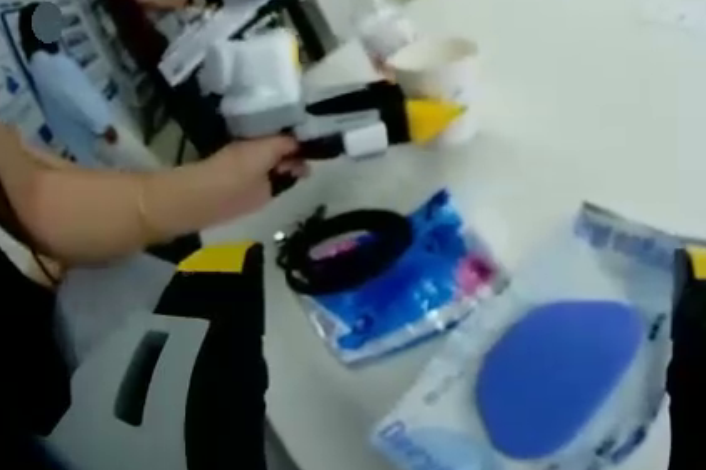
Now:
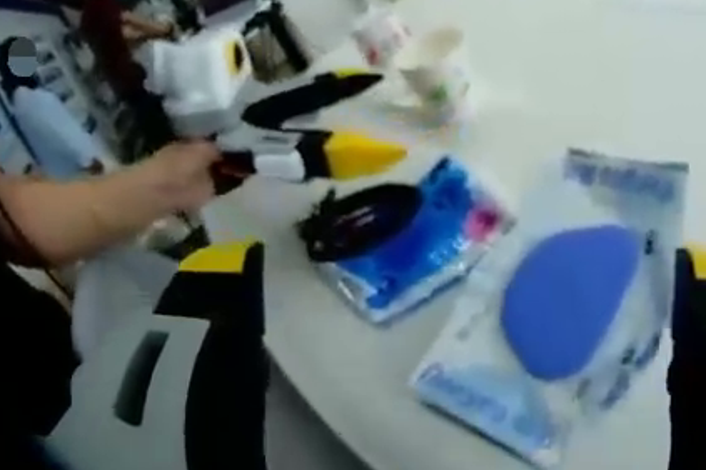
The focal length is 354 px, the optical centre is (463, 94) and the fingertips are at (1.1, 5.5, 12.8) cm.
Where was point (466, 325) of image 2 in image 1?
[436, 388]
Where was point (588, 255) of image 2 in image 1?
[583, 332]
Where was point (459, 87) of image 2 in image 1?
[466, 106]
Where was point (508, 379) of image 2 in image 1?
[471, 450]
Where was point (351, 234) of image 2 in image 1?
[330, 264]
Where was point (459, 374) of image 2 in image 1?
[421, 436]
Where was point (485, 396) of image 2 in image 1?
[444, 465]
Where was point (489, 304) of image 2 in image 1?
[465, 369]
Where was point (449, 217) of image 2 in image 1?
[439, 262]
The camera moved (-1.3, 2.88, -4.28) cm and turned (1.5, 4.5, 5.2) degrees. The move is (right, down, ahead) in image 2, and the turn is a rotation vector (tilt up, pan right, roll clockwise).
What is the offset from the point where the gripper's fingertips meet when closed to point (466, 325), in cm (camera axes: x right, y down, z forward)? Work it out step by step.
Same point in image 1: (436, 388)
Lens distortion: too large to triangulate
Depth ~ 18.9 cm
Right of the camera ~ 0.2 cm
Down from the camera ~ 14.6 cm
From the fingertips = (right, down, depth) - fingertips = (0.2, 14.6, 18.9) - (1.1, 5.5, 12.8) = (-0.9, 9.1, 6.1) cm
Between the fingers? no
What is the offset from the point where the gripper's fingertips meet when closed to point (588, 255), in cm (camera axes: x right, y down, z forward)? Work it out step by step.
Same point in image 1: (583, 332)
Lens distortion: too large to triangulate
Depth ~ 20.4 cm
Right of the camera ~ 8.1 cm
Down from the camera ~ 10.6 cm
From the fingertips = (right, down, depth) - fingertips = (8.1, 10.6, 20.4) - (1.1, 5.5, 12.8) = (7.0, 5.1, 7.6) cm
Between the fingers? no
